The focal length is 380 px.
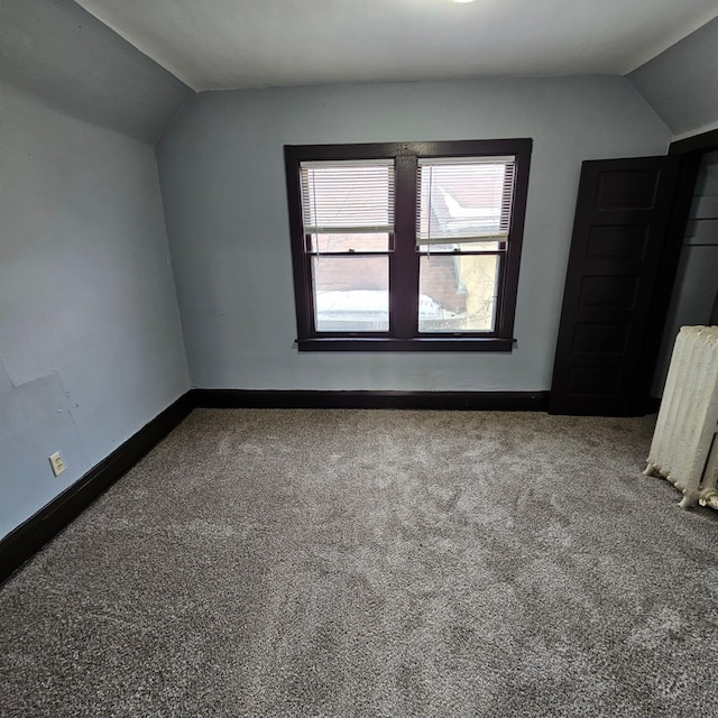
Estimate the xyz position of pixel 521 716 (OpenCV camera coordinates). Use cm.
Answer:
(51, 112, 119)

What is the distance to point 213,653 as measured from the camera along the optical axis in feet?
4.55

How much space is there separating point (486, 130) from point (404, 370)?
1852 millimetres

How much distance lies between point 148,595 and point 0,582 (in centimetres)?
70

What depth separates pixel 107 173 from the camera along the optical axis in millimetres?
2355

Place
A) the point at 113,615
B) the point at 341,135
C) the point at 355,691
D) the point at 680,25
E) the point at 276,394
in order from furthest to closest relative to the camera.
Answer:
1. the point at 276,394
2. the point at 341,135
3. the point at 680,25
4. the point at 113,615
5. the point at 355,691

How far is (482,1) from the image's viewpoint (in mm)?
1720

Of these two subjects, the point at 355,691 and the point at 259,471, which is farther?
the point at 259,471

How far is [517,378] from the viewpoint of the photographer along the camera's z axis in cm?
319

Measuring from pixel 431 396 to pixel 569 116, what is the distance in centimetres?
223

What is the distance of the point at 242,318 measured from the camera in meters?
3.17

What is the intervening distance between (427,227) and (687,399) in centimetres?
191

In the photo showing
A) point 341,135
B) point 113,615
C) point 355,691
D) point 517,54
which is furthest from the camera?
point 341,135

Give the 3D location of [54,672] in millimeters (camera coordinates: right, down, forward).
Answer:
(-1061, 1092, 1329)

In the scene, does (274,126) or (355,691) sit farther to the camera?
(274,126)

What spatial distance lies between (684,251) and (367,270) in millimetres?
2320

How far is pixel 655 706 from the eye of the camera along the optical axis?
3.97 ft

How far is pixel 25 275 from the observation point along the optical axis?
1.84m

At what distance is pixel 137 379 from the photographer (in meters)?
2.68

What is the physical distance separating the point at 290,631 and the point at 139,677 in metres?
0.51

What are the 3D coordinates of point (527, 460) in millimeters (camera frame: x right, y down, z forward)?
(1119, 673, 2529)

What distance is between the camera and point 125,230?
2.54m

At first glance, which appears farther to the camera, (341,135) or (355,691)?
(341,135)
